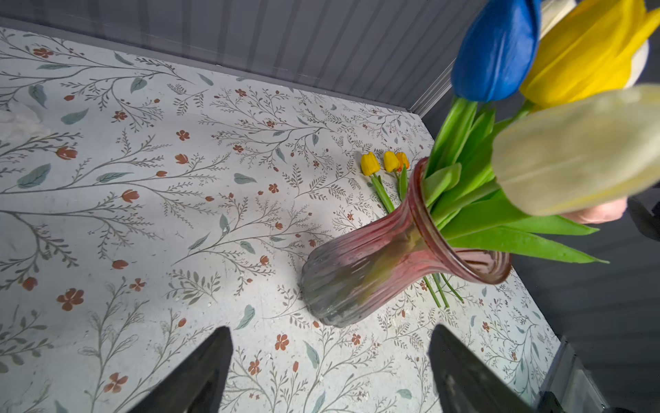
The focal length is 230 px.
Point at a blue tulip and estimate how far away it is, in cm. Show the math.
Position in the image: (493, 62)
Endpoints: (465, 35), (532, 61)
Size in pixels = √((532 − 465)² + (61 − 35)²) = 72 px
Real size ≈ 3.0 cm
Depth = focal length × real size / size in pixels = 230 × 3.0 / 72 = 9.6 cm
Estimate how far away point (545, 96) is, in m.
0.108
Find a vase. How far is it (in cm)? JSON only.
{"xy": [363, 267], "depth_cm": 22.6}
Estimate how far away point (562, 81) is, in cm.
10.3
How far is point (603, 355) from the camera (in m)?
0.530
